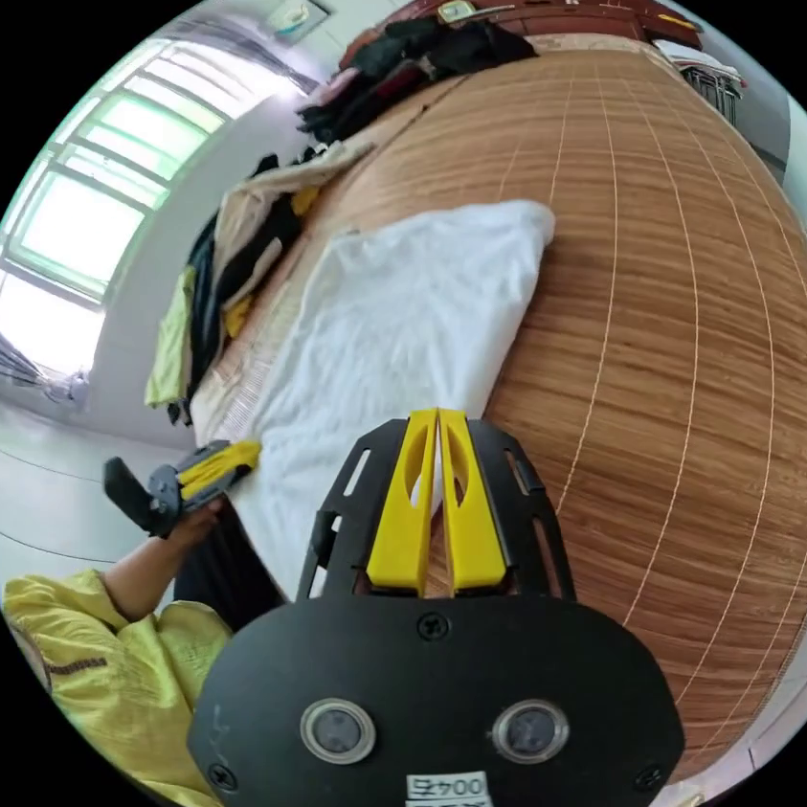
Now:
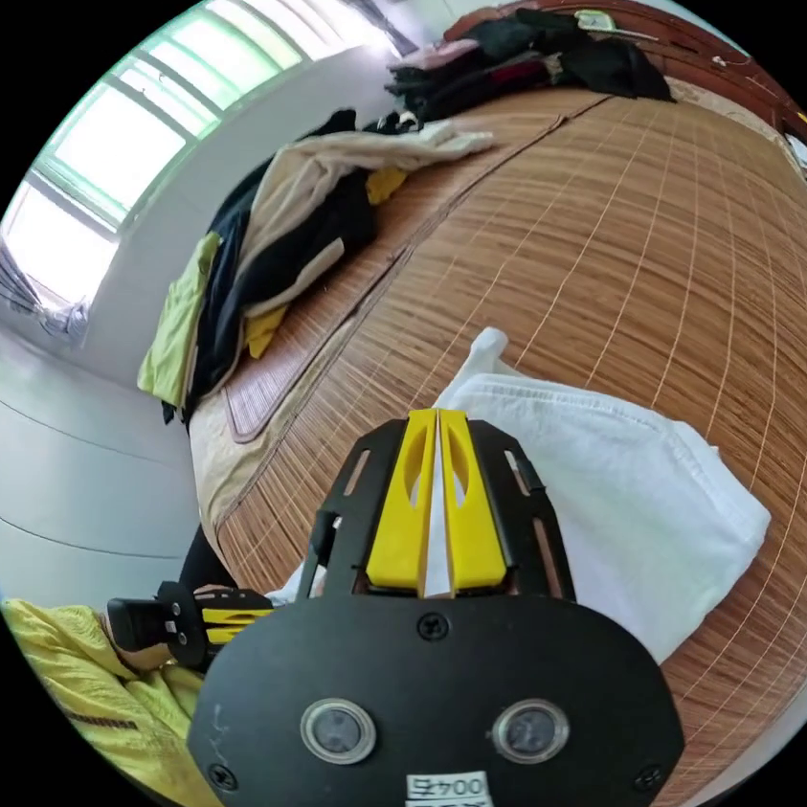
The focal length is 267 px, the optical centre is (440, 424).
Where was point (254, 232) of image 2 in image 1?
[219, 252]
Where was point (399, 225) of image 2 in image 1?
[315, 218]
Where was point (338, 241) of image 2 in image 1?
[276, 239]
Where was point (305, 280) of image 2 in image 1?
[260, 272]
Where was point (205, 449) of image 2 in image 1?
[202, 409]
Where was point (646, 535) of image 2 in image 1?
[443, 267]
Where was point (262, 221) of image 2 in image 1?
[224, 243]
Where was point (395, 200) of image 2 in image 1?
[313, 207]
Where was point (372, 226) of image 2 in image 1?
[299, 226]
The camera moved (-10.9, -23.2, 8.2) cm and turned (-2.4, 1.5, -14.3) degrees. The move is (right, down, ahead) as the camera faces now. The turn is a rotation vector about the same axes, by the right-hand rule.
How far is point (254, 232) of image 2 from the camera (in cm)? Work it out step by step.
In image 1: (219, 252)
Lens distortion: too large to triangulate
Estimated depth ≈ 33.2 cm
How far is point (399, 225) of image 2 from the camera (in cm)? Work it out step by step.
In image 1: (315, 218)
Lens distortion: too large to triangulate
Estimated depth ≈ 36.5 cm
